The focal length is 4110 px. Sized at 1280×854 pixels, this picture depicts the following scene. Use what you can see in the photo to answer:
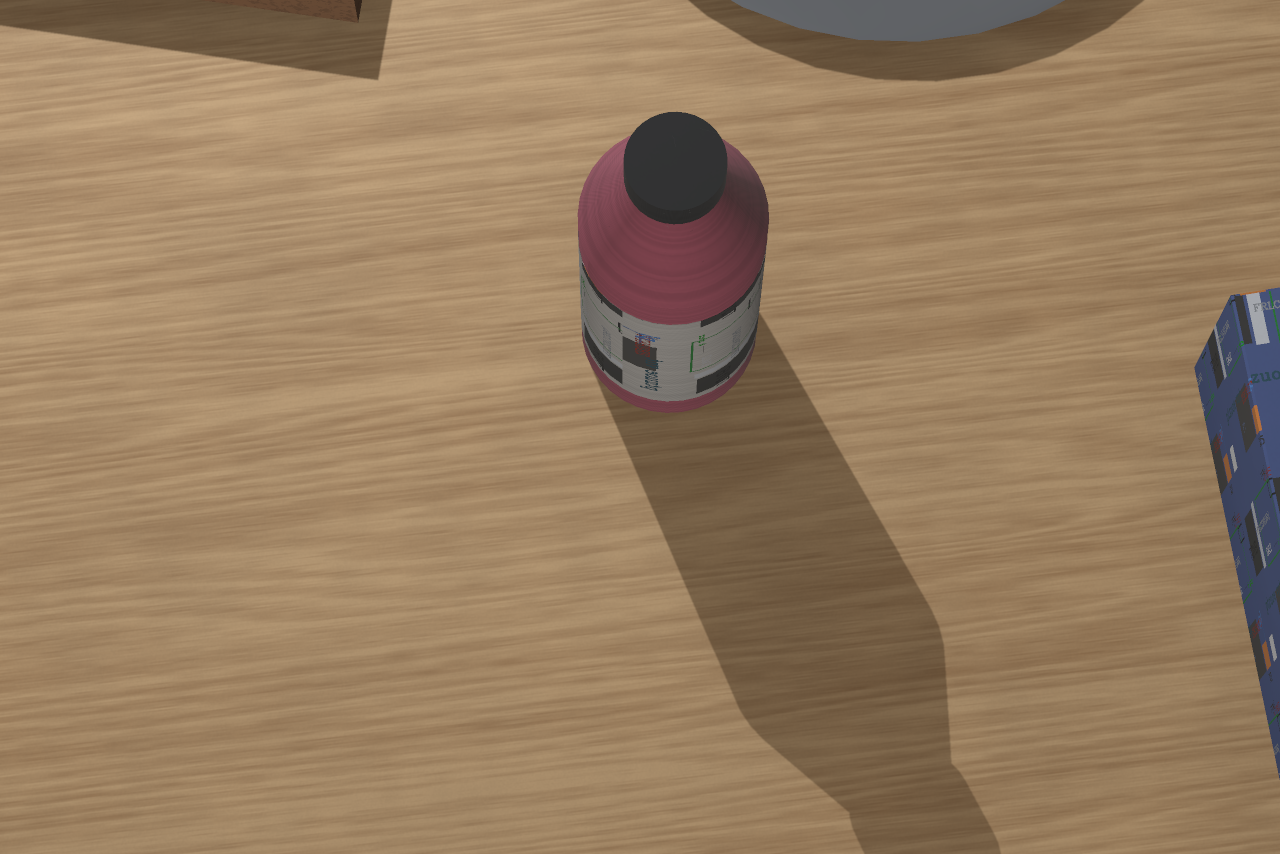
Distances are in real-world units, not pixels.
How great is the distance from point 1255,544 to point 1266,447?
0.158 ft

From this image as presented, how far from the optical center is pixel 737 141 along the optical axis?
1370 mm

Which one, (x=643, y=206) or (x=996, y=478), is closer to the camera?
(x=643, y=206)

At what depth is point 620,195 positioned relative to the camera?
1.208 metres

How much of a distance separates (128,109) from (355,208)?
8.4cm

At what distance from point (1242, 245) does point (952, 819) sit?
0.709 feet

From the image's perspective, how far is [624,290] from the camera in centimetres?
122.8

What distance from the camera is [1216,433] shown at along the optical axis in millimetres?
1329

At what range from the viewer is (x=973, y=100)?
1.374 m

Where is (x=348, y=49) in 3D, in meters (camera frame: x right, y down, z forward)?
(-0.098, -0.126, 1.378)

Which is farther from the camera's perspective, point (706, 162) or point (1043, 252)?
point (1043, 252)

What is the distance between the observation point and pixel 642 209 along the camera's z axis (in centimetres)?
119.1

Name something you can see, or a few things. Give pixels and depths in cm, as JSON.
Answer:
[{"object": "bottle", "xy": [671, 264], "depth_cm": 121.3}]

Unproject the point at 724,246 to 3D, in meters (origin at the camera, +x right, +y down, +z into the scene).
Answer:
(0.025, -0.053, 1.215)

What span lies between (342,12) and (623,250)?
201mm

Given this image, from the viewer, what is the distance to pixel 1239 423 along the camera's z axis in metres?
1.288

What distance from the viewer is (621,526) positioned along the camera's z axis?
4.385 ft

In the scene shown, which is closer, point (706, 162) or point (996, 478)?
point (706, 162)
